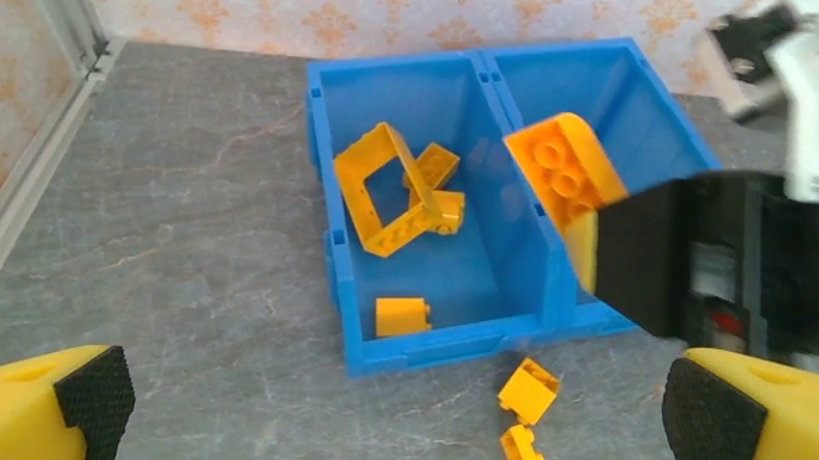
(1) Identify the one nearer the gripper fingertips: the orange lego near (558, 153) or the blue bin near (499, 288).
Solution: Should be the orange lego.
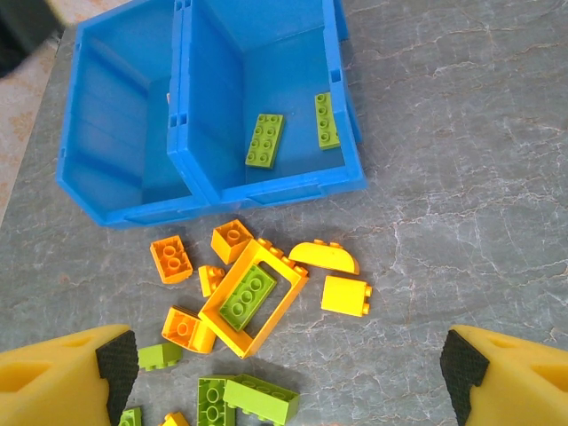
(2) Identify the one nearer the gripper fingertips: the green lego near (272, 403) or the green two-by-three brick near (214, 412).
Solution: Should be the green lego.
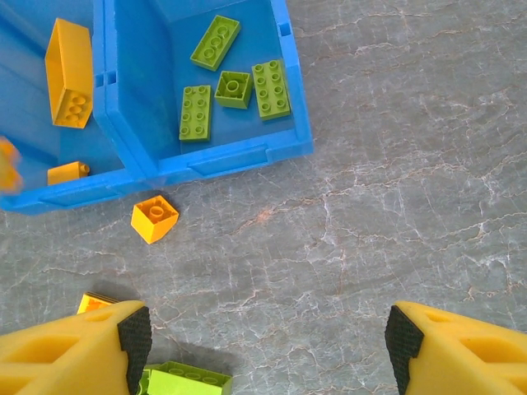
(3) Identify the one nearer the gripper fingertips: the blue bin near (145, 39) or the small orange block near (154, 217).
Solution: Should be the small orange block.
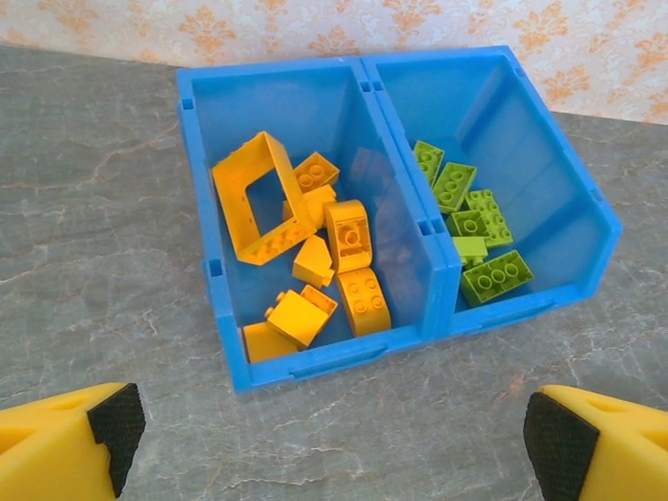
(4) Identify the one nearer the gripper fingertips: the green lego near (487, 281) or the green brick near (478, 200).
Solution: Should be the green lego.
